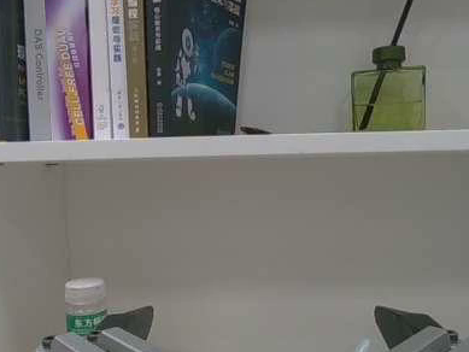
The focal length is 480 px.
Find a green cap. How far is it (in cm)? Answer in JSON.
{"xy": [390, 54], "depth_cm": 18.0}
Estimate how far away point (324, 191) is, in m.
0.204
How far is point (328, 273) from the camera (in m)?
0.208
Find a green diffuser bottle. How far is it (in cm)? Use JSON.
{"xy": [390, 92], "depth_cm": 18.1}
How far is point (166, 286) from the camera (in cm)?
21.1
